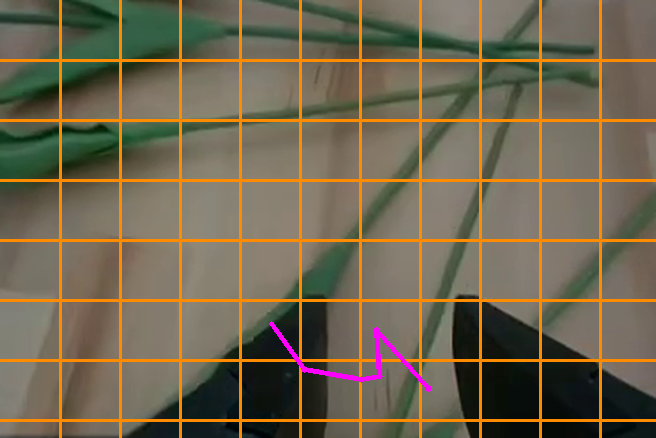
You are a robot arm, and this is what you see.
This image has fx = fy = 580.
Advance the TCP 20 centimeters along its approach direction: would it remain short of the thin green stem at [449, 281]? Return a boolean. false
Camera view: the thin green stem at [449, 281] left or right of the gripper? right
